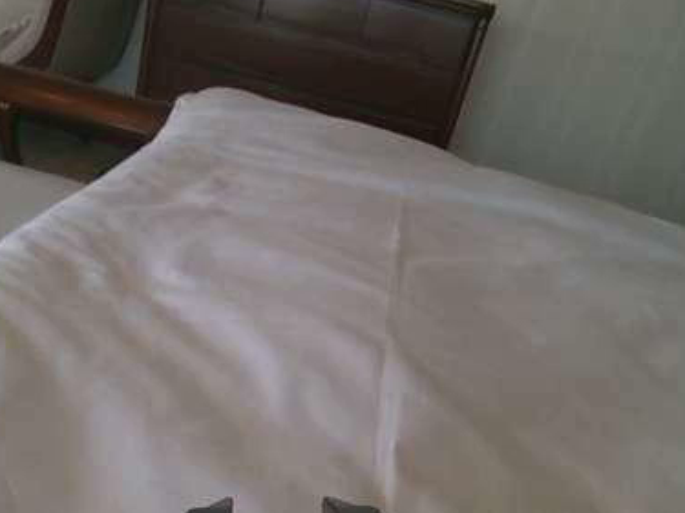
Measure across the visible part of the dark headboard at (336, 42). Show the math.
Actual size ≈ 112.0 cm
Edge pixels: (150, 12), (473, 64)
Size in the image = sqrt((473 - 150)^2 + (64 - 12)^2) = 327 px
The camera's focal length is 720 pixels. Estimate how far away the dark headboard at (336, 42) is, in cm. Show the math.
Distance = focal length * actual size / size in the image = 720 * 112.0 / 327 = 246.6 cm
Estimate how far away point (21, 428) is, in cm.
31.9
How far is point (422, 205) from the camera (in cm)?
76.8
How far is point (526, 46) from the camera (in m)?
2.762
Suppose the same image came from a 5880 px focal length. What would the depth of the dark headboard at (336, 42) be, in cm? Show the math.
Distance = focal length * actual size / size in the image = 5880 * 112.0 / 327 = 2013.9 cm
